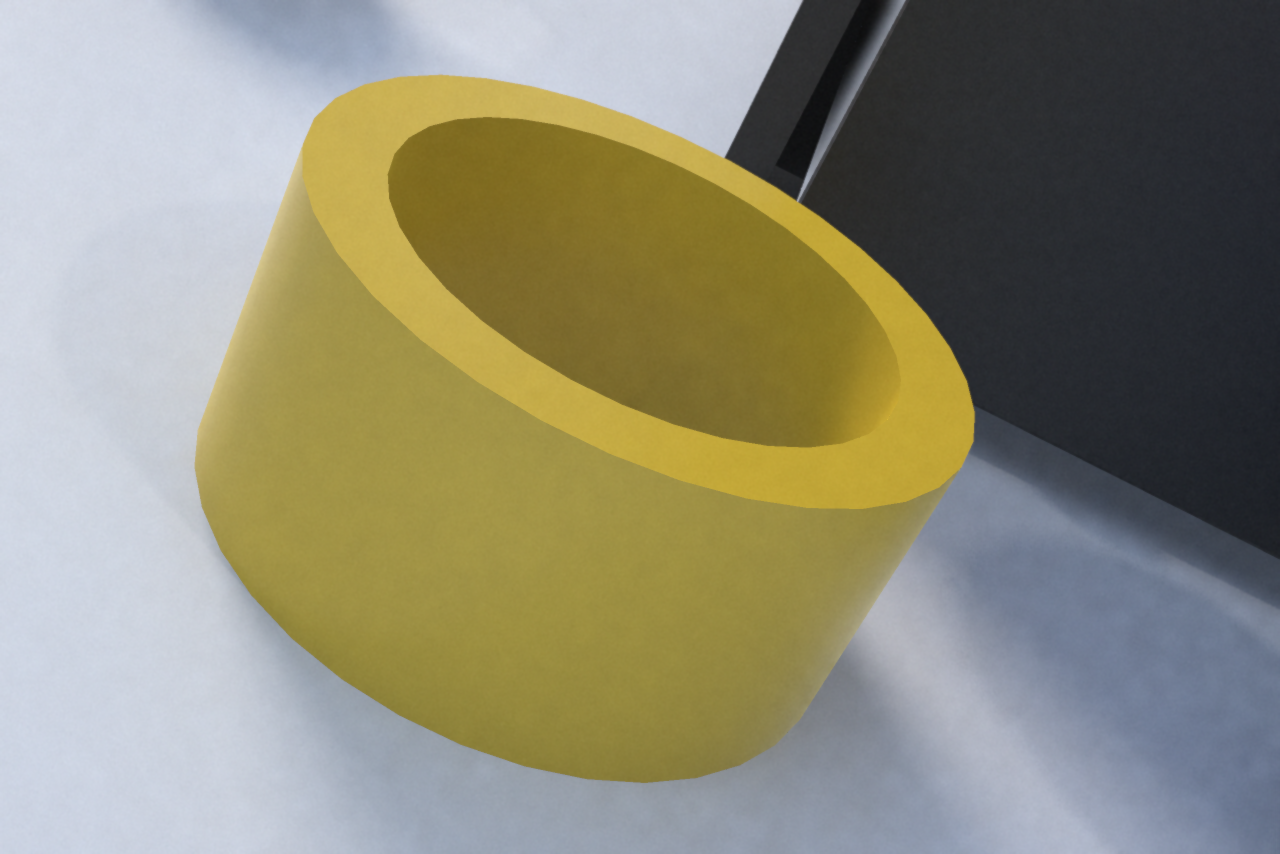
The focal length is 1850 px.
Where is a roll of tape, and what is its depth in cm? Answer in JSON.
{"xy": [540, 491], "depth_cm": 21.4}
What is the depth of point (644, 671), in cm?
22.8
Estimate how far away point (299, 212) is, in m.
0.23
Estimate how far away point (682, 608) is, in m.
0.22
